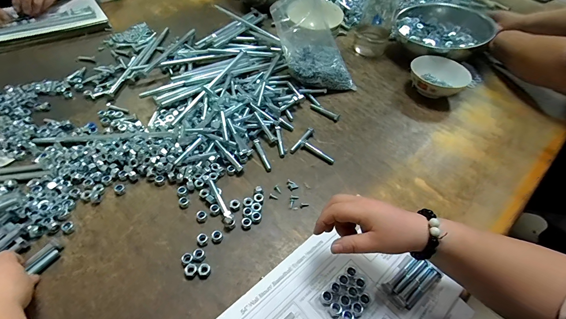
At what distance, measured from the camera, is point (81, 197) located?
45.4 cm

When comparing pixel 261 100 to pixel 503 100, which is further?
pixel 503 100

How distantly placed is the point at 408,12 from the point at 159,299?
931 mm

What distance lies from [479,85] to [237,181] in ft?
2.23

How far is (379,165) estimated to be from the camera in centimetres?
54.5

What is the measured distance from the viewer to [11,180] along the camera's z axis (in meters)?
0.47

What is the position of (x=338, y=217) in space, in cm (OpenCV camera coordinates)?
(6.3, 6.6, 32.5)

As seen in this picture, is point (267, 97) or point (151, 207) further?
point (267, 97)

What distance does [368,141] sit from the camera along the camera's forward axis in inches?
22.90

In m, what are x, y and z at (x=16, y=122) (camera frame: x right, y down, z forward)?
(-0.509, -0.070, 0.542)

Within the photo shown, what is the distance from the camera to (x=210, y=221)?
444 mm

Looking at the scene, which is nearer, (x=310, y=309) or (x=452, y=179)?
(x=310, y=309)

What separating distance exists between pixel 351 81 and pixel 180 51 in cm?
43.7

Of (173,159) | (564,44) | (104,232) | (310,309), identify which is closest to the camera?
(310,309)

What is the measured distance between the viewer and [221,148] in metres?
0.50

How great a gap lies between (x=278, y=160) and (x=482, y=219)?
0.36 m

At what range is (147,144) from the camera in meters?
0.51

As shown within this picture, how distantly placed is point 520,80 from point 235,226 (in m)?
0.83

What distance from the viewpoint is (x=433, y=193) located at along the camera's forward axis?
50.7cm

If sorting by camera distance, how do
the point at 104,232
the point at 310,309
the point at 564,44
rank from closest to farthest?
the point at 310,309
the point at 104,232
the point at 564,44

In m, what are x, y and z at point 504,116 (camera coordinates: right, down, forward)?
(0.514, -0.099, 0.660)

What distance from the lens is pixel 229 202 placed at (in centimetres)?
46.1

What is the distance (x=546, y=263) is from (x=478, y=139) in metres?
0.36
